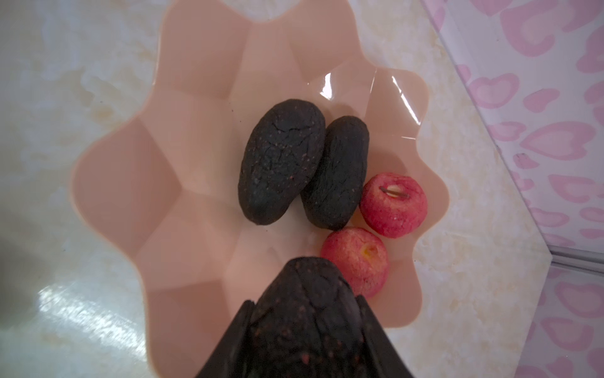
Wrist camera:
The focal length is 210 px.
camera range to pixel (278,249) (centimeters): 19.0
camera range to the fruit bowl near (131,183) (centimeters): 11.1
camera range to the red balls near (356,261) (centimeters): 15.5
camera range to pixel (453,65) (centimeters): 30.5
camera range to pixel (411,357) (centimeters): 27.3
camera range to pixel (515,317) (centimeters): 38.5
